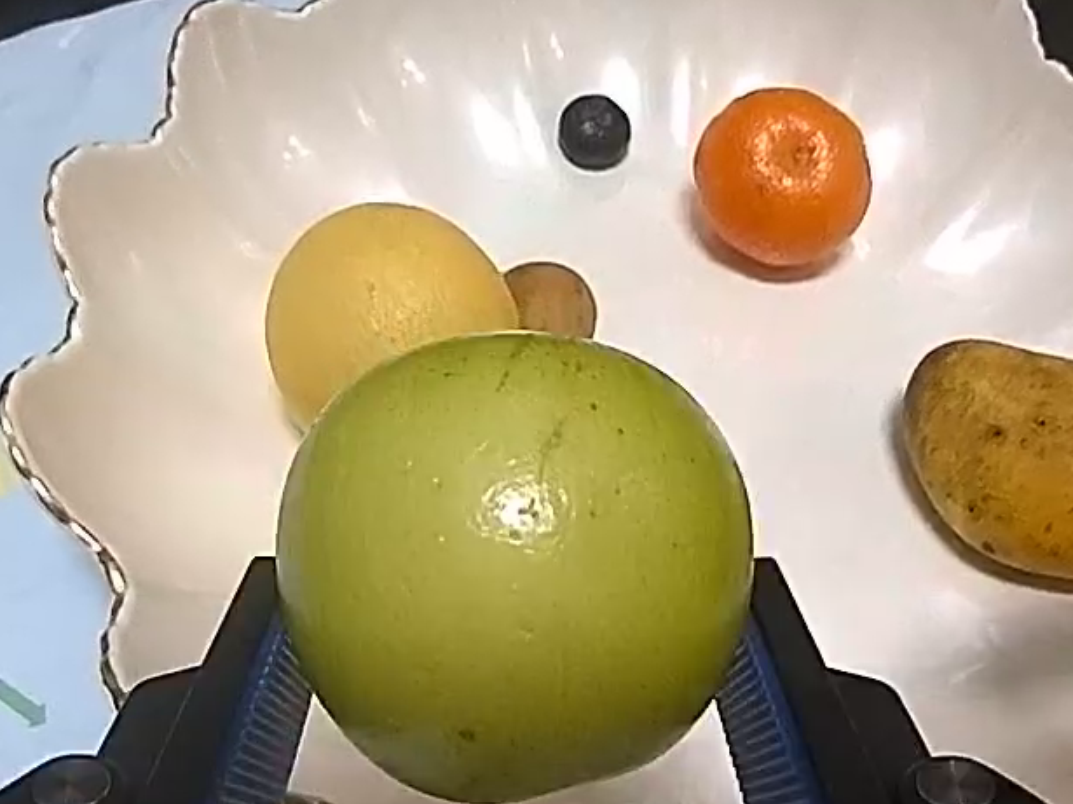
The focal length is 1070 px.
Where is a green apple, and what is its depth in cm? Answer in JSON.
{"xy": [519, 538], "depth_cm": 8.7}
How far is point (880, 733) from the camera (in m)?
0.085
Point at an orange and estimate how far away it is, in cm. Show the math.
Location: (780, 159)
Edges: (782, 88), (782, 267)
Apparent span = 267 - 88 = 179 px
True span ≈ 4.7 cm
Depth = focal length * true span / apparent span = 1070 * 4.7 / 179 = 28.1 cm
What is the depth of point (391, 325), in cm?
21.0
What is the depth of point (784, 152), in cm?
26.5
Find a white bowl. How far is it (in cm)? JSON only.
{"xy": [1031, 199], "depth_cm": 27.6}
